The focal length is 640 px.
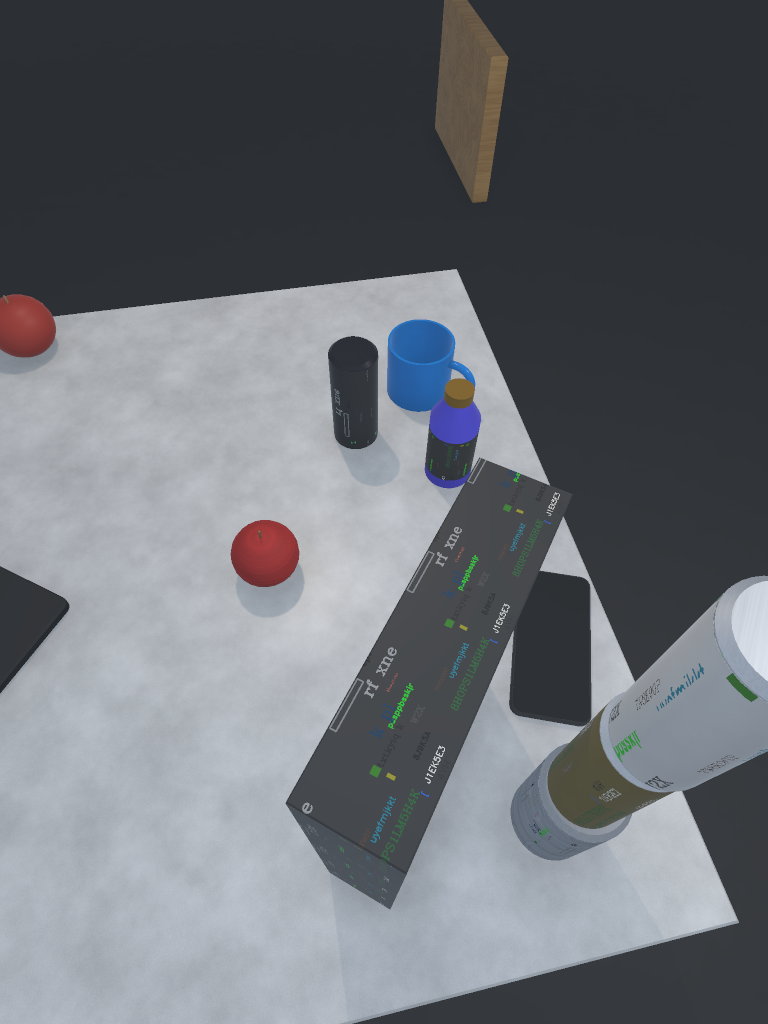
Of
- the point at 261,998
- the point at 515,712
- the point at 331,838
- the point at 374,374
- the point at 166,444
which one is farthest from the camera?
the point at 166,444

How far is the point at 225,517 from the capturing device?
2.345 ft

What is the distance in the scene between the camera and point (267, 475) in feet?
2.454

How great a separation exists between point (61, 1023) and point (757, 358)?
2.051 meters

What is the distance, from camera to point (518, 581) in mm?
321

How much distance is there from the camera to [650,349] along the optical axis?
6.053 feet

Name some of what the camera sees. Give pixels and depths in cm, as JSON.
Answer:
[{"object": "phone", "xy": [553, 652], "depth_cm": 62.2}, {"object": "box", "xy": [425, 682], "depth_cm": 29.2}]

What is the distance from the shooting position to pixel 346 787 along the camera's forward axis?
26.6cm

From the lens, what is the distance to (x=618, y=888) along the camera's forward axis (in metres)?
0.519

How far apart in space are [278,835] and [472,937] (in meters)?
0.173

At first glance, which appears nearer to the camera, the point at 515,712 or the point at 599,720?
the point at 599,720

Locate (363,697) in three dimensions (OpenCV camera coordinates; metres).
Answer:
(-0.009, 0.083, 0.288)

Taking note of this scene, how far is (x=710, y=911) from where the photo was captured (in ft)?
1.676

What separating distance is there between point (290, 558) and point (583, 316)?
62.71 inches

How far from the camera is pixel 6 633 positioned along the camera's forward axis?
62.2 centimetres

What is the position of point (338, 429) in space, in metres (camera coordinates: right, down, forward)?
(-0.053, -0.097, 0.750)

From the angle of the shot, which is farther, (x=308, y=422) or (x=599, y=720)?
(x=308, y=422)

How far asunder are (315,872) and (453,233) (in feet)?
6.763
